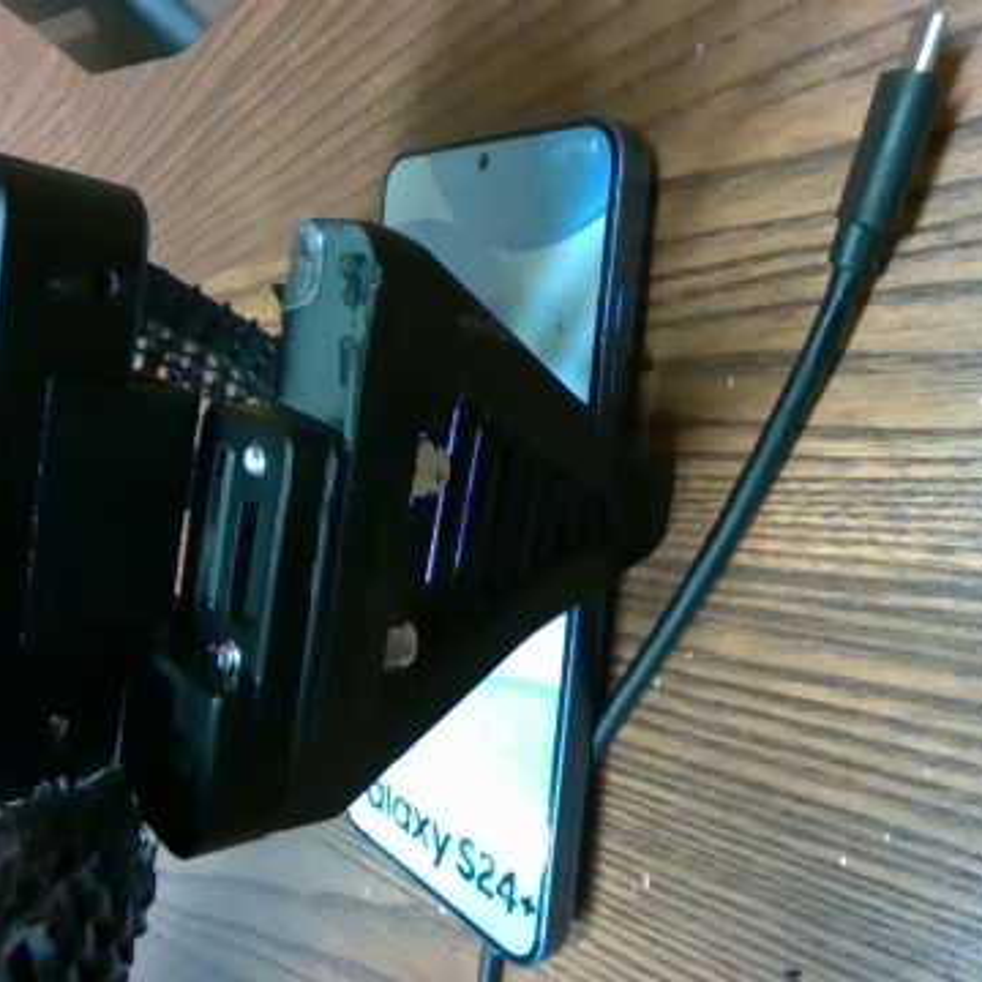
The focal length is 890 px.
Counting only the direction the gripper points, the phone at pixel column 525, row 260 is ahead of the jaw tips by 9.4 centimeters.
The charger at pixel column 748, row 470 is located 6.3 centimeters from the end effector's fingertips.
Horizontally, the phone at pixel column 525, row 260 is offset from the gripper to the left.
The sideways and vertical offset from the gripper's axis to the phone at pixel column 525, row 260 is 1.4 centimeters left and 4.1 centimeters up.
